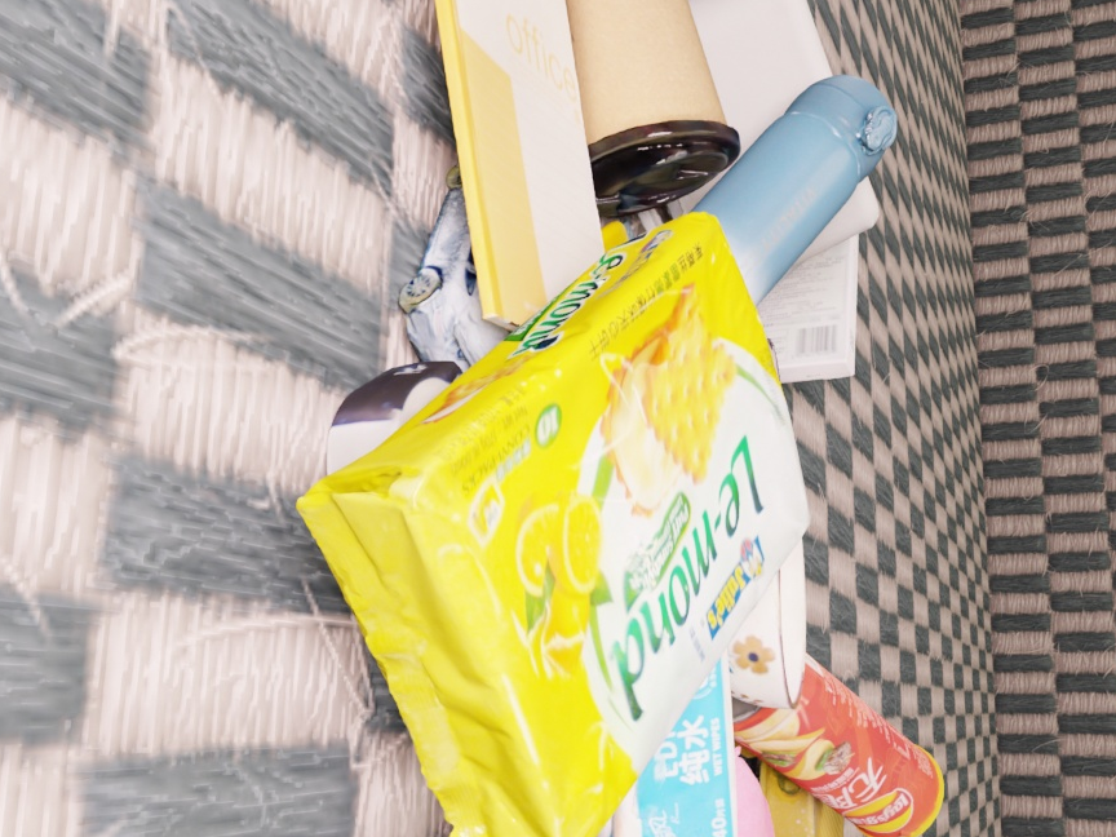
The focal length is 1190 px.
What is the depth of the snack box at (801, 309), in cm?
93.8
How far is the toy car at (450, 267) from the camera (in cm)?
50.4
